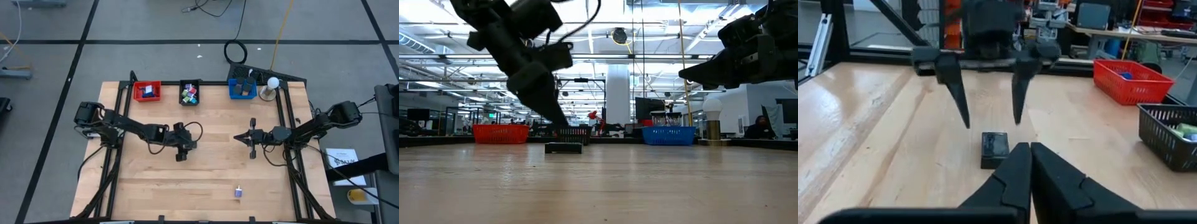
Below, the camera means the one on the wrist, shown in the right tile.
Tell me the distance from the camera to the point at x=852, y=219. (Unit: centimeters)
3.6 cm.

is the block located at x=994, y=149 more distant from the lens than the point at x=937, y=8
Nope.

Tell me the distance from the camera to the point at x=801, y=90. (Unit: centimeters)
48.4 cm.

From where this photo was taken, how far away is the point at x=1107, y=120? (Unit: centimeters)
46.9 cm.

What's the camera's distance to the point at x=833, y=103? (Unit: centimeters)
44.9 cm.

